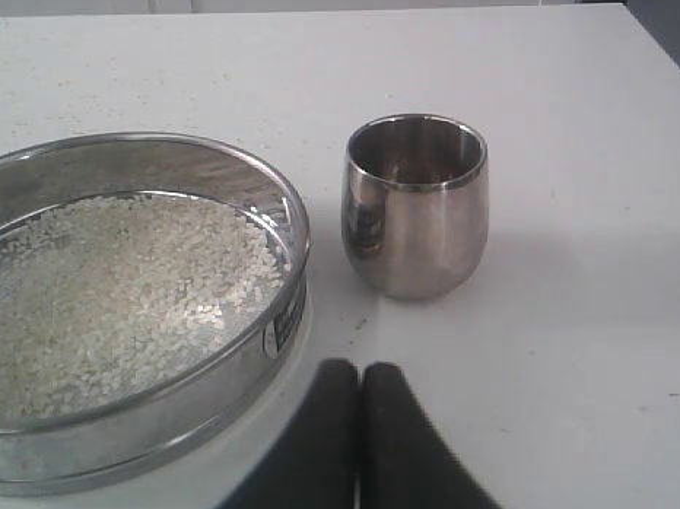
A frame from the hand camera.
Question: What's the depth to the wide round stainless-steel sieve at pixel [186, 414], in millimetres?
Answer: 284mm

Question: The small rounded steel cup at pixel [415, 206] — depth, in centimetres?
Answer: 32cm

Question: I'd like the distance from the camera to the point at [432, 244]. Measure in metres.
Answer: 0.33m

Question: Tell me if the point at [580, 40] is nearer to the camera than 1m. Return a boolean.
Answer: True

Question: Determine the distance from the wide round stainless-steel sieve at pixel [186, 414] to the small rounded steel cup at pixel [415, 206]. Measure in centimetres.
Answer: 13cm

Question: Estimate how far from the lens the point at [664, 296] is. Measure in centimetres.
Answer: 36cm

